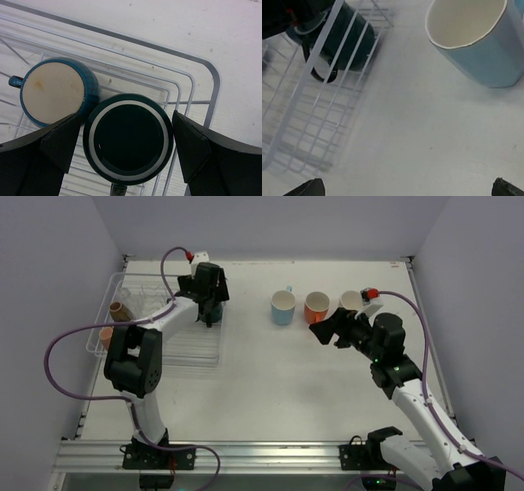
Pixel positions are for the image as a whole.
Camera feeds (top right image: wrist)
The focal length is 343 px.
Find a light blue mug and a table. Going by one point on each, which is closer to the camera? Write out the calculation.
Light blue mug: pixel (481, 23), depth ~ 34.7 cm
Table: pixel (428, 140), depth ~ 41.6 cm
Depths: 34.7 < 41.6
Answer: light blue mug
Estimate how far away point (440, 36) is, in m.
0.33
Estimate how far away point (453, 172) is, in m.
0.38
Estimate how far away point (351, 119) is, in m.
0.51
